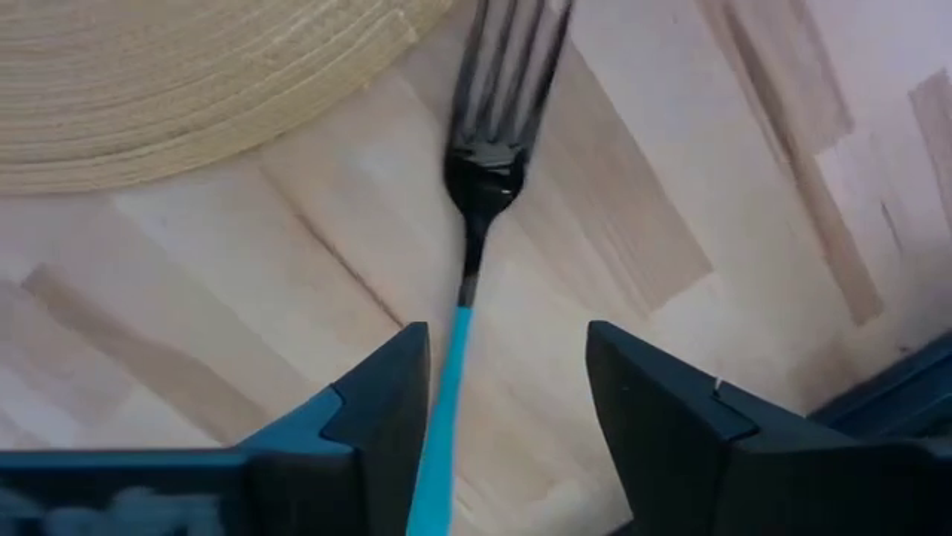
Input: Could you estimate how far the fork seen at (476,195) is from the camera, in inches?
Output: about 6.0 inches
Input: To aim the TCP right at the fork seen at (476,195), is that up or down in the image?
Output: up
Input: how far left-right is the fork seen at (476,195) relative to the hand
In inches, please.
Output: left: 0.4 inches
